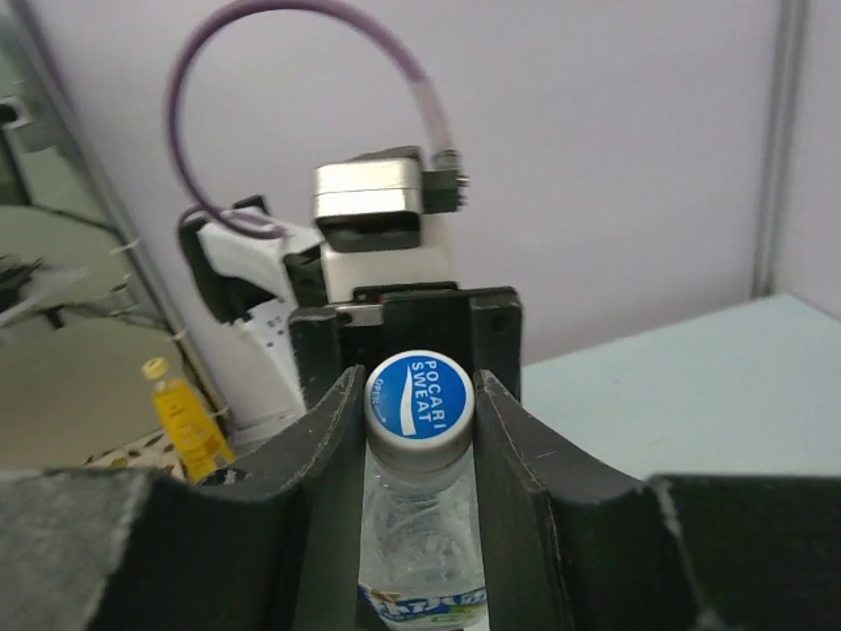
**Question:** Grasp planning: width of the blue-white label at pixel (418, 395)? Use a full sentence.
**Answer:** A gripper closing on the blue-white label at pixel (418, 395) needs an opening of about 2.3 cm.

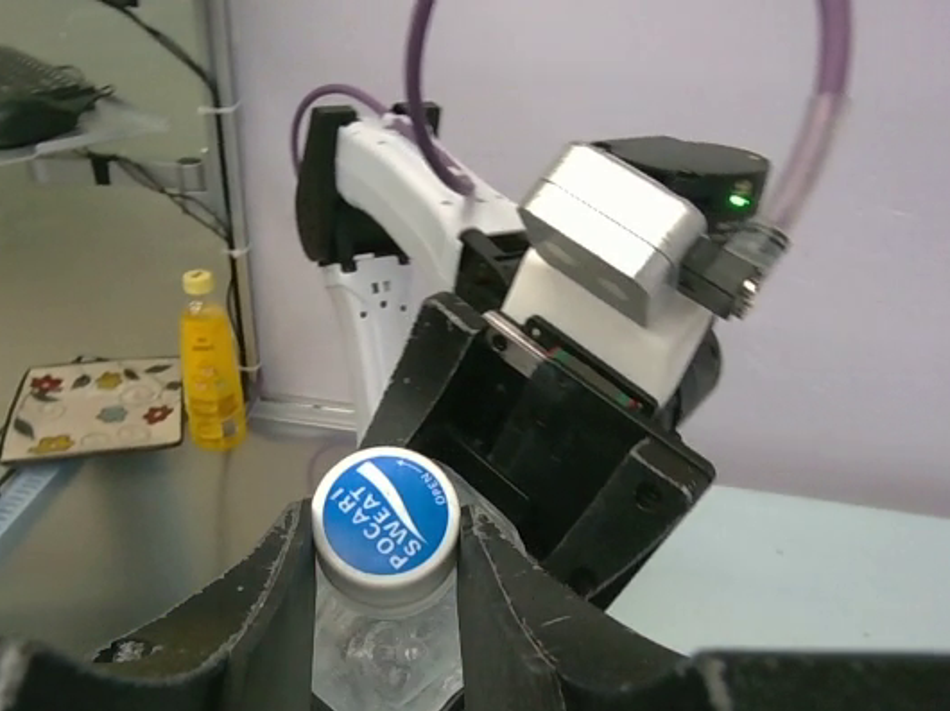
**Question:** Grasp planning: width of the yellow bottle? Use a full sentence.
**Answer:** A gripper closing on the yellow bottle needs an opening of about 6.1 cm.

